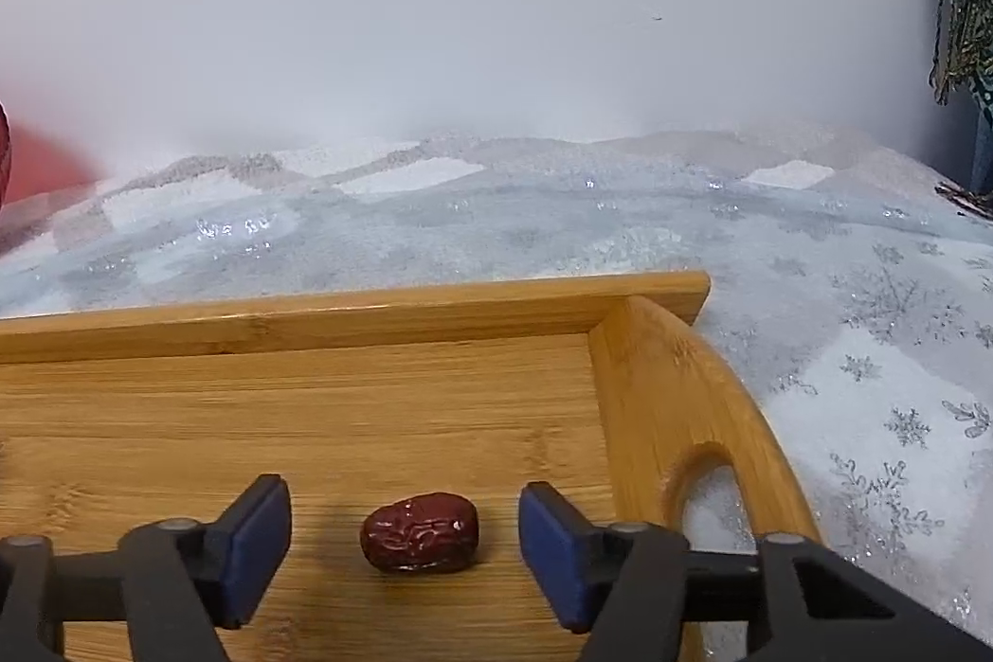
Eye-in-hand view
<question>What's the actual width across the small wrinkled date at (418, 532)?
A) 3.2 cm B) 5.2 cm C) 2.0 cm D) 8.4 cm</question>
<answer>C)</answer>
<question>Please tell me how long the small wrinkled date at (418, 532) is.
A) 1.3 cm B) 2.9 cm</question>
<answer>B)</answer>
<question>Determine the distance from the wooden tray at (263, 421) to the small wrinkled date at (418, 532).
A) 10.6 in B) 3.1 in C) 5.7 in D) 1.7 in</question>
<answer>B)</answer>
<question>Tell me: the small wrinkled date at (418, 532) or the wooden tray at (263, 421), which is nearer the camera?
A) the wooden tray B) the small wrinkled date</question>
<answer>B)</answer>
